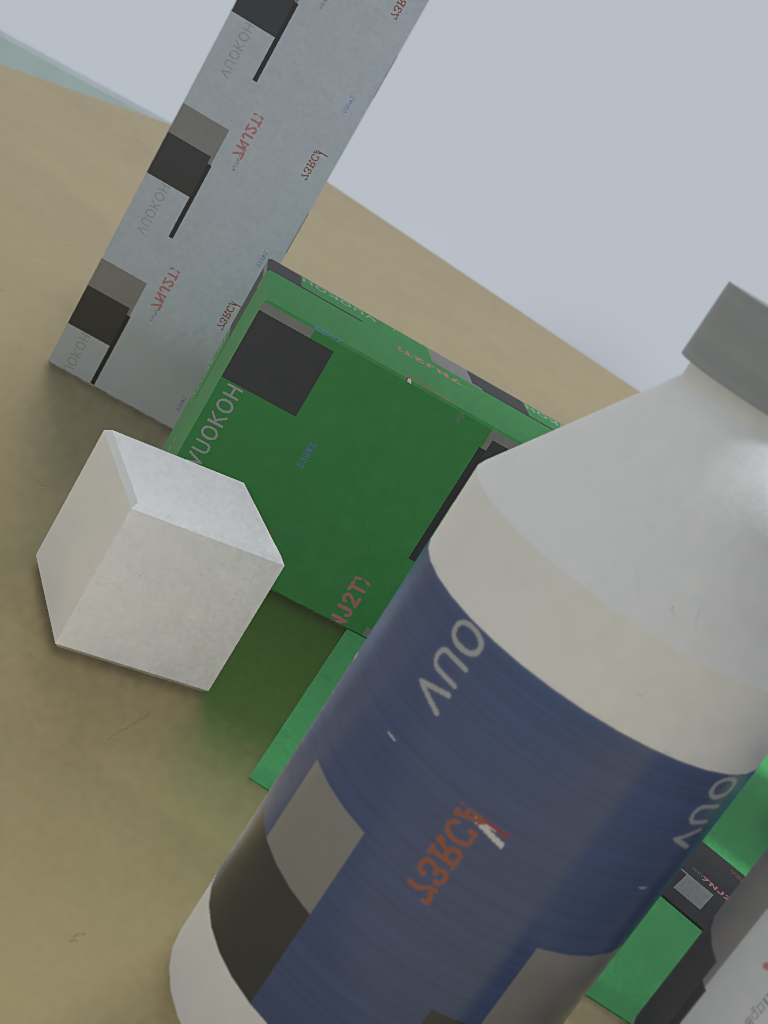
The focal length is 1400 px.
What depth does the camera see the surface at (436, 493) at? Report lengths in inches.

16.3

The surface at (719, 632) vs the block located at (155, 563): is the first one nearer the camera?

yes

Depth of the surface at (736, 403) from the viewer? Report lengths in inches.

8.2

How far into the scene is the surface at (234, 164), counting from the camera? Report lengths in inches.

18.6

What is the distance between the camera and the surface at (166, 598)? Report lengths in inches.

12.8

Depth to the surface at (479, 743), please. Report lengths in inches.

8.2

